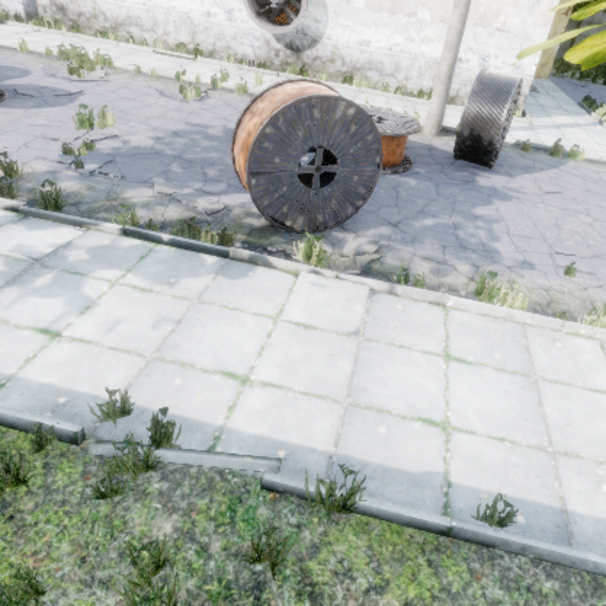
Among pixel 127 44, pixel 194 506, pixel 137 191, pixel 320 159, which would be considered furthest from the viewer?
pixel 127 44

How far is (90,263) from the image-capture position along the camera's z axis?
610cm

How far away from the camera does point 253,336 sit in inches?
207

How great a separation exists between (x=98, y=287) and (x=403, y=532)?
4277 mm

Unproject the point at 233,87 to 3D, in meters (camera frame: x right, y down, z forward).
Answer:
(-2.04, -6.51, 13.96)

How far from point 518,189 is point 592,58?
32.4 ft

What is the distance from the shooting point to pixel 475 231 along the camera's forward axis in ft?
25.8

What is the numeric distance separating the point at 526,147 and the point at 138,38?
47.8 feet

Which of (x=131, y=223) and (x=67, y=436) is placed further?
(x=131, y=223)

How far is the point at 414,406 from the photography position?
4.60 meters

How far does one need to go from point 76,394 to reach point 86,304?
1.34 metres

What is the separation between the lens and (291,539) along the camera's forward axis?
11.5ft

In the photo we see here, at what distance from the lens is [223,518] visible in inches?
143

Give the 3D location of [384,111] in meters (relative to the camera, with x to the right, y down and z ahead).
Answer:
(1.93, -4.49, 10.48)

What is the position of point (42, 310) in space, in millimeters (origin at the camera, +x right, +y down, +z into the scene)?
(-2755, 59, 5329)

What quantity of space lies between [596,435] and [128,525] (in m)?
4.26

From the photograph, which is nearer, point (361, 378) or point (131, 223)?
point (361, 378)

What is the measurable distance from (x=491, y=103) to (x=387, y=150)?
2.44m

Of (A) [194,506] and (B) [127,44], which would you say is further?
(B) [127,44]

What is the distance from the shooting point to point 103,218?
277 inches

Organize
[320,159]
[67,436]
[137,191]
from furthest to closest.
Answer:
1. [137,191]
2. [320,159]
3. [67,436]

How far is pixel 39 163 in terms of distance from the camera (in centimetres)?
835

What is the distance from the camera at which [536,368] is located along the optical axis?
5164mm
